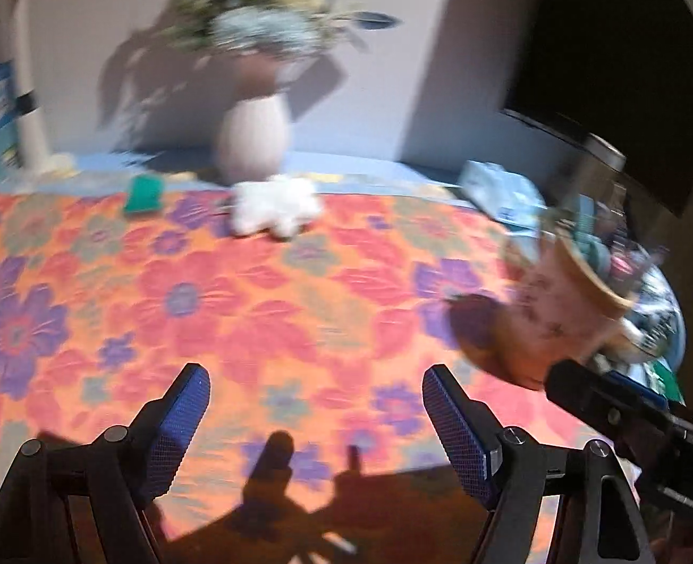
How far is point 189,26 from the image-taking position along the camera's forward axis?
0.258 meters

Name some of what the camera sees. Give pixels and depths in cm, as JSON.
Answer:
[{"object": "small white plush toy", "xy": [275, 205], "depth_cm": 30.5}, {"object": "clay pot", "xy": [555, 318], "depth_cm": 21.2}, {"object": "white vase", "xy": [253, 137], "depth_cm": 32.0}, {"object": "small green block", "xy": [142, 193], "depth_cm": 28.7}, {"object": "floral tablecloth", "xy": [189, 297], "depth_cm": 24.4}]

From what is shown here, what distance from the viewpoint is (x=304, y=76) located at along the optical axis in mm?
403

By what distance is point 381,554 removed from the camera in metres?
0.145

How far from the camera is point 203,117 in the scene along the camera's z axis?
1.361ft

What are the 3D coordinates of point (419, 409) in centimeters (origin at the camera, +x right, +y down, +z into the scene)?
(5.5, 9.3, 22.3)

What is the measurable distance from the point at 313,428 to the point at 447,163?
1.700 ft

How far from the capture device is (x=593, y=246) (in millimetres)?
204

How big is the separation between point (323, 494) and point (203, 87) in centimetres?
50.2

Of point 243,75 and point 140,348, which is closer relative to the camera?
point 140,348

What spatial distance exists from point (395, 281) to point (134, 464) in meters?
0.274

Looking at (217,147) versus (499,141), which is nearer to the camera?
(217,147)

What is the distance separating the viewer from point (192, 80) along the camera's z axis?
367 mm

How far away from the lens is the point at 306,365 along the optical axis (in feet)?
0.752

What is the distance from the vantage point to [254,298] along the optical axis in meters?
0.261

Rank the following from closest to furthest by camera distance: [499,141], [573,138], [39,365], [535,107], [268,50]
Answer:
[39,365] → [268,50] → [535,107] → [573,138] → [499,141]

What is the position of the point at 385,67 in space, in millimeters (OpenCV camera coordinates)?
(66, -318, 411)

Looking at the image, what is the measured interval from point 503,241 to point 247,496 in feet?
1.352
